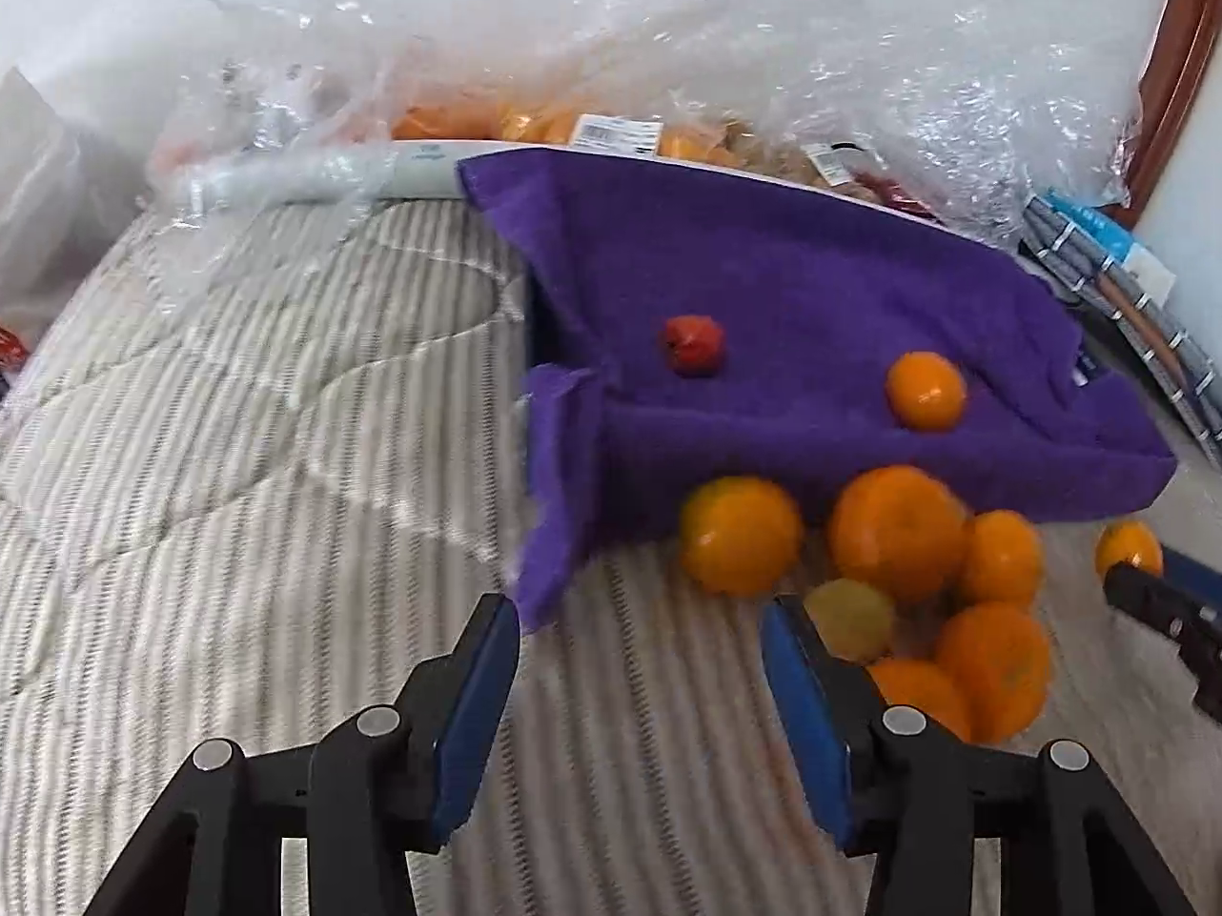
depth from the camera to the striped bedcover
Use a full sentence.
Along the camera's viewing axis, the striped bedcover is 5.7 inches out.
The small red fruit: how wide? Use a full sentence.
The small red fruit is roughly 0.9 inches across.
